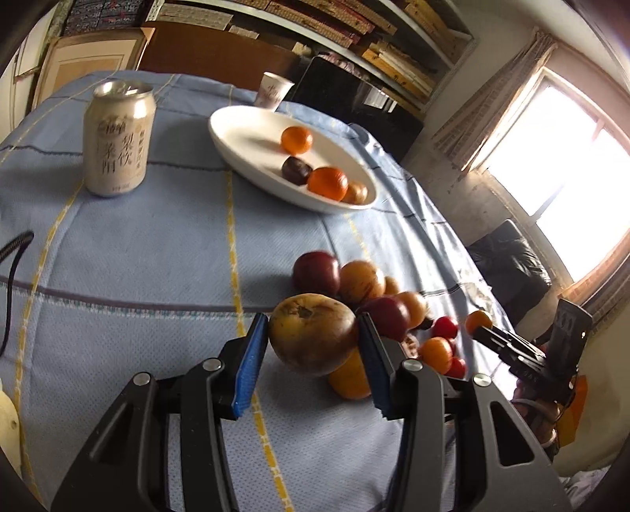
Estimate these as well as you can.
How wide should I open the fingers to get around the brown round fruit near [311, 327]? Give it in inches.
Answer:
1.7
Say which is more distant from the camera: the brown round fruit near [311, 327] or the white oval plate near [246, 134].
Answer:
white oval plate
how far away is the paper cup near [274, 88] from the camera in this shot
Give it in inches.
Answer:
16.5
